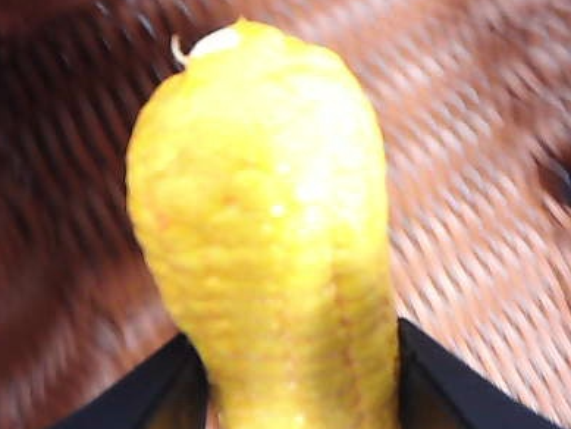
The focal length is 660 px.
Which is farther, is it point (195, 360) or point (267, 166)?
point (195, 360)

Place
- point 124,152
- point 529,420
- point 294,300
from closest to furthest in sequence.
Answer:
1. point 529,420
2. point 294,300
3. point 124,152

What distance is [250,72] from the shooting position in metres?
0.118

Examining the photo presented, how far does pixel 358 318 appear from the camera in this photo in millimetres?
128

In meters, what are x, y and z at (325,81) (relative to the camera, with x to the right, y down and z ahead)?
(0.007, -0.024, 0.121)

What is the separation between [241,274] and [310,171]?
2.3cm

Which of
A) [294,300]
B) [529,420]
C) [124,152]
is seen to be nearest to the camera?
[529,420]

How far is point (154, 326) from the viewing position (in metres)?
0.212

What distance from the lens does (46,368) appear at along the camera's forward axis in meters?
0.205

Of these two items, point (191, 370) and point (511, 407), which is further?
point (191, 370)

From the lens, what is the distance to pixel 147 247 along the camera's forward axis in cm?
12.3

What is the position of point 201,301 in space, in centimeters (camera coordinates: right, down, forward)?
(-1.6, 1.6, 12.6)

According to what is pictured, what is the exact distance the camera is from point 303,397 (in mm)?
132

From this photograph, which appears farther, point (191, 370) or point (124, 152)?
point (124, 152)

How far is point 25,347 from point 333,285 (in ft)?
0.396

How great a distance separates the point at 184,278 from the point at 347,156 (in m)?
0.038

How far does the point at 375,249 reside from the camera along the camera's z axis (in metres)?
0.127

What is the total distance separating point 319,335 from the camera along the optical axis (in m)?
0.127

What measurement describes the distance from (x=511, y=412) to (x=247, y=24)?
0.086 m

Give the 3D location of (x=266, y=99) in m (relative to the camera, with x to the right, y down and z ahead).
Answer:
(-0.003, -0.020, 0.115)

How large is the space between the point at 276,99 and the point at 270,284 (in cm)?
3.3

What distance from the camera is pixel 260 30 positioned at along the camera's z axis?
129mm

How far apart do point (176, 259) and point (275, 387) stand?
0.033 metres
